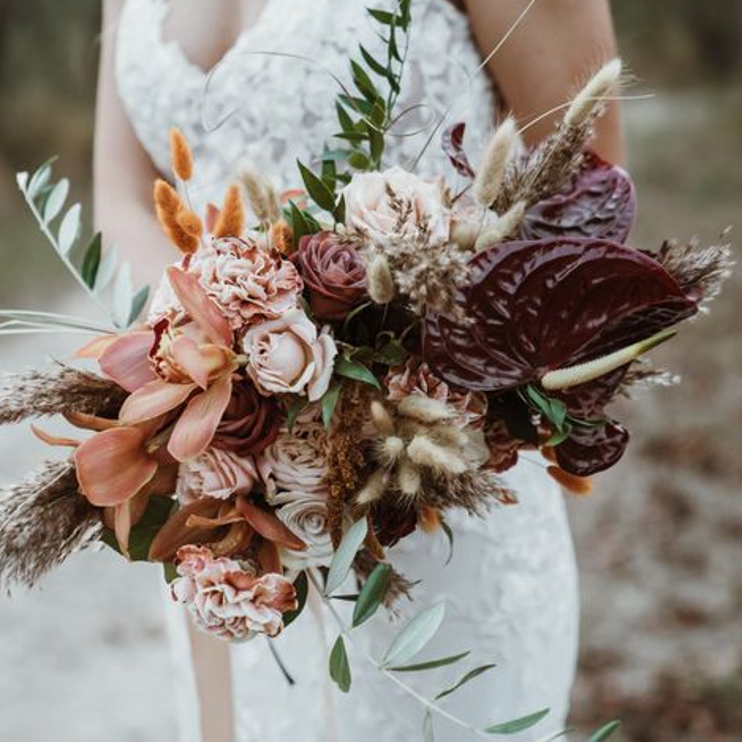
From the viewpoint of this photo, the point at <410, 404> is 82 cm away.
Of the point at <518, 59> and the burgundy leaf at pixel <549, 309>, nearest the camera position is the burgundy leaf at pixel <549, 309>.
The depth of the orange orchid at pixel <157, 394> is 82 cm.
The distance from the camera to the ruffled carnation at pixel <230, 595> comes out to 82 cm.
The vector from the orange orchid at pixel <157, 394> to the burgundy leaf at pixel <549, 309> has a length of 20 cm.
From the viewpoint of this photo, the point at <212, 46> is 120 cm away.
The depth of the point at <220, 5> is 119 cm.
